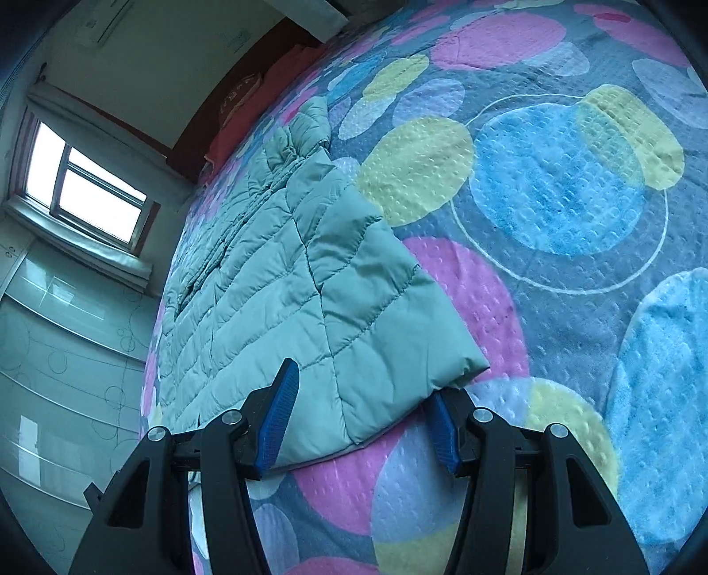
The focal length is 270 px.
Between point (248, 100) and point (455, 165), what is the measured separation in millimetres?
1485

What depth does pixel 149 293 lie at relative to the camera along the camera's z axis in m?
2.161

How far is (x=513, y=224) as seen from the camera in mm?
111

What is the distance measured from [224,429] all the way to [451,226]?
0.137 m

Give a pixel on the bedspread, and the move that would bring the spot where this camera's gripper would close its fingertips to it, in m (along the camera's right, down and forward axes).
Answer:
[552,229], offset (0.085, -0.067, -0.033)

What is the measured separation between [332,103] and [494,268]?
1.329ft

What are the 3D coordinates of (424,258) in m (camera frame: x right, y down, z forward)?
(0.035, -0.021, 0.143)

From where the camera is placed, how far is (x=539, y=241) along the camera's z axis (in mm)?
100

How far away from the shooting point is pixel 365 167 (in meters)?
0.212

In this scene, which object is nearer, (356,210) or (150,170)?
(356,210)

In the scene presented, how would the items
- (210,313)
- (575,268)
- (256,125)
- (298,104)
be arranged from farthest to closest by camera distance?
(256,125) → (298,104) → (210,313) → (575,268)

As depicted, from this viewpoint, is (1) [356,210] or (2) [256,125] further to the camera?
(2) [256,125]

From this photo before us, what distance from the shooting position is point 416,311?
0.116 meters

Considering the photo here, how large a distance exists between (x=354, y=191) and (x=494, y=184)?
95mm

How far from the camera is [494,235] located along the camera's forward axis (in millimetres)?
117

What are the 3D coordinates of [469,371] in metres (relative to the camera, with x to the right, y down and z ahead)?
(0.041, 0.027, 0.092)

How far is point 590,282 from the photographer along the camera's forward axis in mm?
79

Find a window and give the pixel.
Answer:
[85,194]

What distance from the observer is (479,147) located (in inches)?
5.47
